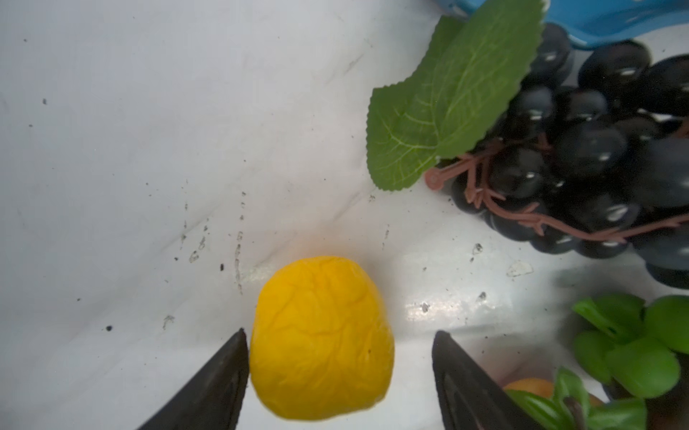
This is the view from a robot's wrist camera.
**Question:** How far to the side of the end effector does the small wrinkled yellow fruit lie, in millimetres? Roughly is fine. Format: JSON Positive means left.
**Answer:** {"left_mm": 6}

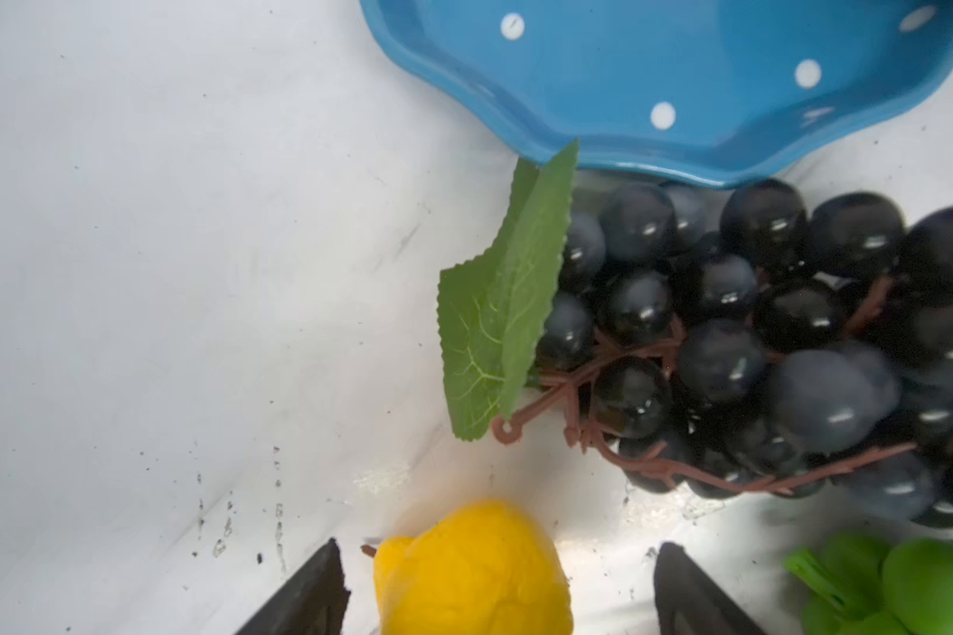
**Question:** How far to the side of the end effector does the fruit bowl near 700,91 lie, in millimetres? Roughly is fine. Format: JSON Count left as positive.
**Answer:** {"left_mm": -58}

